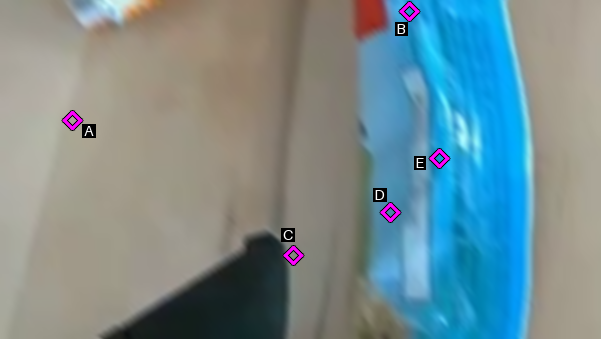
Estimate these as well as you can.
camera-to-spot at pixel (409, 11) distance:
139 millimeters
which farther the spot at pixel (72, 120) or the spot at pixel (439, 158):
the spot at pixel (72, 120)
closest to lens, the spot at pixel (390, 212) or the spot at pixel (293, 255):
the spot at pixel (390, 212)
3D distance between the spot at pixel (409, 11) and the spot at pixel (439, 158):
31 millimeters
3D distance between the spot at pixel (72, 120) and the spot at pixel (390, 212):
83 millimeters
